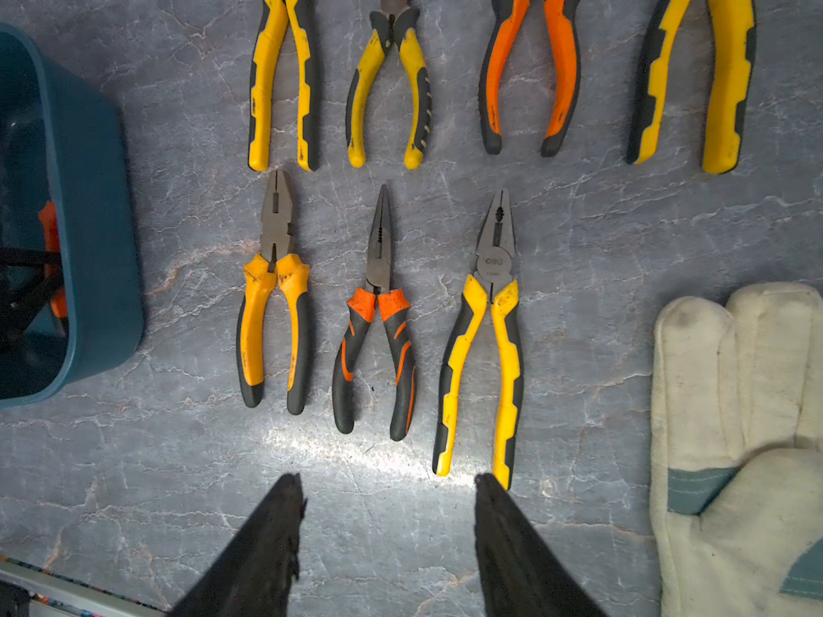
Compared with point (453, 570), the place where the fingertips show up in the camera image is higher.
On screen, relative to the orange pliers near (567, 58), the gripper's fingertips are lower.
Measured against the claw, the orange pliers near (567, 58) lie right.
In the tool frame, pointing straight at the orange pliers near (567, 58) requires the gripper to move up.
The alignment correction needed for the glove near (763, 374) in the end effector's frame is 8.1 inches right and 1.2 inches down.
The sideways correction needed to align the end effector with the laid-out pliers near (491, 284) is 2.6 inches right.
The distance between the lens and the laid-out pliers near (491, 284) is 8.6 inches.
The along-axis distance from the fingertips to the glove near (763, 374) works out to 3.6 inches.
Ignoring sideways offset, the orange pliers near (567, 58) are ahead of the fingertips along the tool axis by 7.1 inches.
